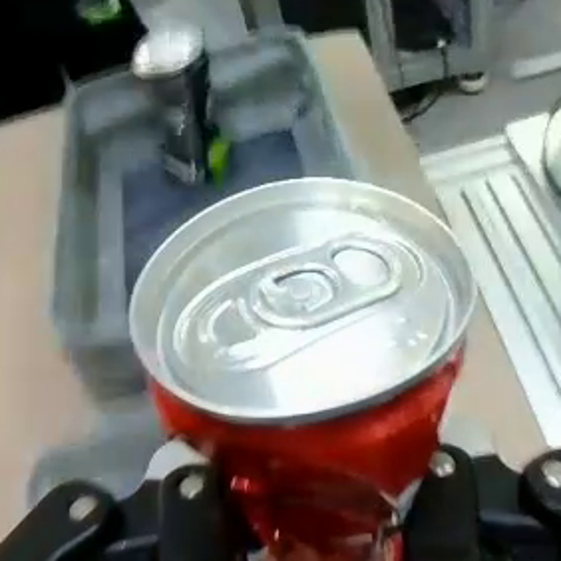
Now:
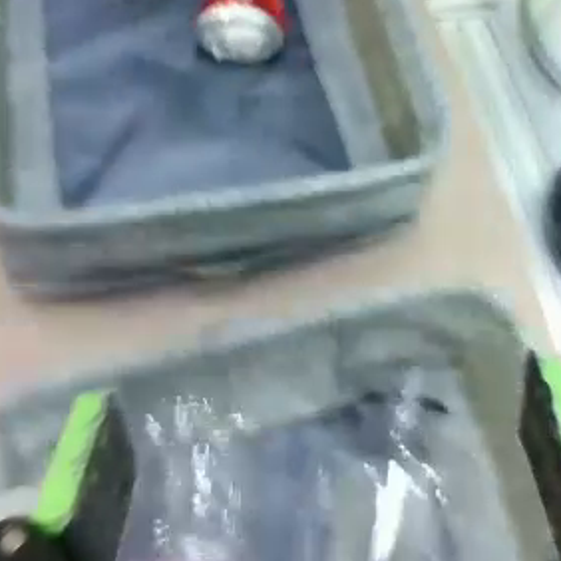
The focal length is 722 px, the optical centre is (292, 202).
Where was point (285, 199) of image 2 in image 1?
hidden
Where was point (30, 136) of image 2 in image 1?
[109, 295]
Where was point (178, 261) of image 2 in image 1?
hidden
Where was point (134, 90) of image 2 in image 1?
hidden
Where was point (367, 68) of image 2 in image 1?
hidden
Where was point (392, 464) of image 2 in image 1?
hidden
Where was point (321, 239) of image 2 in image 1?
hidden
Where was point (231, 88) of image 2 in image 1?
hidden
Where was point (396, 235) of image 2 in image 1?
hidden
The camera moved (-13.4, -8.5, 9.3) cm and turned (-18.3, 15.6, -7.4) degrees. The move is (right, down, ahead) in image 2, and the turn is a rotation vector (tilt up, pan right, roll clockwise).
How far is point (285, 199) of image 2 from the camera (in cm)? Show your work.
Same point in image 1: hidden, so can't triangulate
Estimated depth: about 31.3 cm
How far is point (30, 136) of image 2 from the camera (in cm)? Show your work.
Same point in image 1: (109, 295)
Lens distortion: too large to triangulate
Estimated depth: about 38.6 cm
